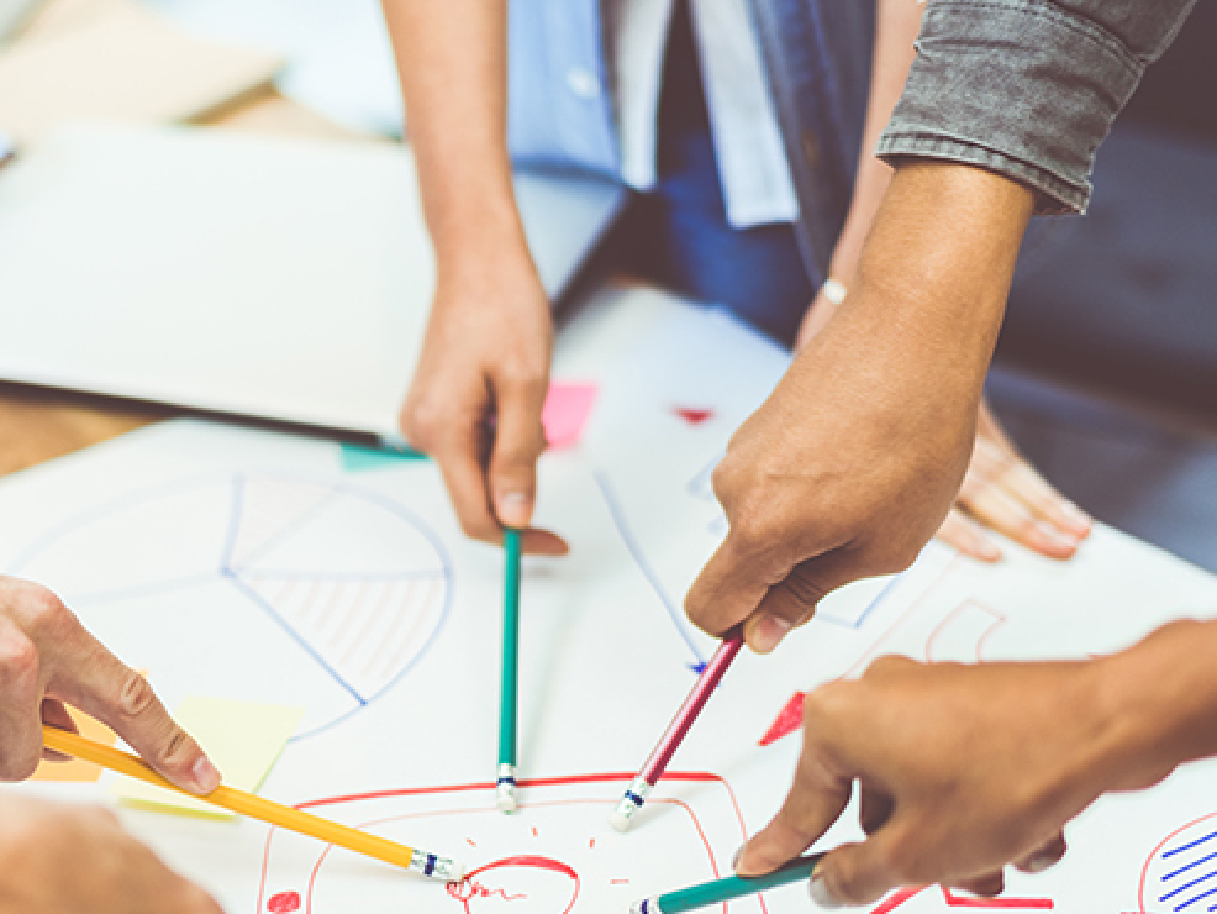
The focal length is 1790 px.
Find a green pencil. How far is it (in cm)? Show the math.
Pixel: (509, 685)
Edge pixels: (507, 811), (509, 529)
Size in the image = √((509 − 507)² + (811 − 529)²) = 282 px
True size ≈ 10.6 cm
Depth = focal length × true size / size in the image = 1790 × 10.6 / 282 = 67.3 cm
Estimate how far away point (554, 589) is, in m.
0.76
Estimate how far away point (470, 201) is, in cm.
81.6
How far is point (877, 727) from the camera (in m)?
0.53
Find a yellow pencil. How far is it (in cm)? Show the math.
Pixel: (255, 806)
Edge pixels: (43, 737), (457, 875)
Size in the image = √((457 − 43)² + (875 − 737)²) = 436 px
True size ≈ 15.8 cm
Depth = focal length × true size / size in the image = 1790 × 15.8 / 436 = 64.9 cm
